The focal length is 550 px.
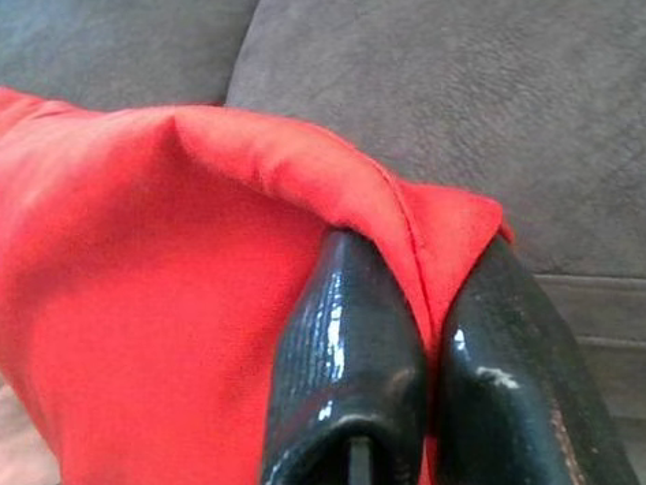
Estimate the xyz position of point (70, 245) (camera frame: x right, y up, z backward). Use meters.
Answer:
(-0.063, -0.001, -0.140)

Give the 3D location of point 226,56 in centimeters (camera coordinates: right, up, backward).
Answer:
(-6.5, 12.5, -37.6)

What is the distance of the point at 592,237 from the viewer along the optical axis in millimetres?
220

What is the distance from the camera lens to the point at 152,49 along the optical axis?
39.8 cm

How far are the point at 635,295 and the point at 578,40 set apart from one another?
0.371 ft

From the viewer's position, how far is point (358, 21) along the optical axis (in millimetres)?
314

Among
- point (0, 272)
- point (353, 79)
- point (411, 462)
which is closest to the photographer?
point (411, 462)

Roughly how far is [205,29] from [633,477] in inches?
15.71

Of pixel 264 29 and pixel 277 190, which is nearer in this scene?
pixel 277 190

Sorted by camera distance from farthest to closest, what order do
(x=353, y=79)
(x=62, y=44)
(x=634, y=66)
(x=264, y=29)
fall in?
(x=62, y=44) → (x=264, y=29) → (x=353, y=79) → (x=634, y=66)

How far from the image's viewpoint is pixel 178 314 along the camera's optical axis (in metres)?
0.123

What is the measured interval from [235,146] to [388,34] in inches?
9.09

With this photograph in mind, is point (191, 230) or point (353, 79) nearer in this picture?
point (191, 230)

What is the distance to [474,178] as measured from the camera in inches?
9.26

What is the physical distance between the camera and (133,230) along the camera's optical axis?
12.4 cm

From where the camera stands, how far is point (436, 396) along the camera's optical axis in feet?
0.198

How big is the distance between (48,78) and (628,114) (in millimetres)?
392

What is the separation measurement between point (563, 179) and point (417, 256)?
180 millimetres

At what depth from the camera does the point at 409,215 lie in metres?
0.066

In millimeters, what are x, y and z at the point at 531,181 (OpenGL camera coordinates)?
(87, 26, -225)

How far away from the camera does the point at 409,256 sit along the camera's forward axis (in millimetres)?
63

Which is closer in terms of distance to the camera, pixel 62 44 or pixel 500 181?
pixel 500 181

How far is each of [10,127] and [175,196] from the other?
174 millimetres
